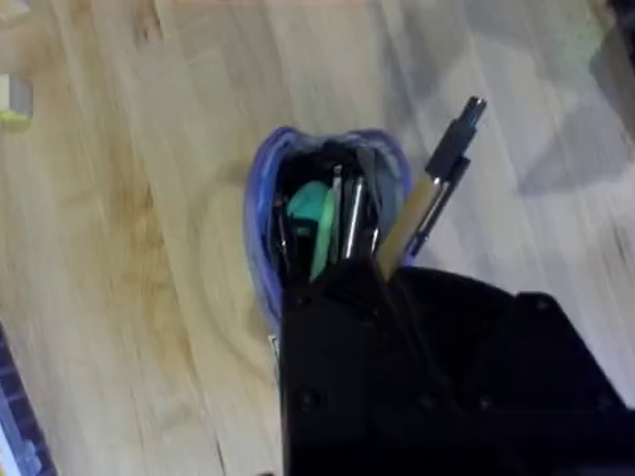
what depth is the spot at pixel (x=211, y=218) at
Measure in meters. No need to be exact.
From the lens, the spot at pixel (x=211, y=218) is about 0.40 m away.
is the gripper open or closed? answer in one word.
closed
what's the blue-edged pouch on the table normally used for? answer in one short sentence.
it's used for storing and carrying pens and other stationery.
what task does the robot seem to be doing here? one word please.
packing
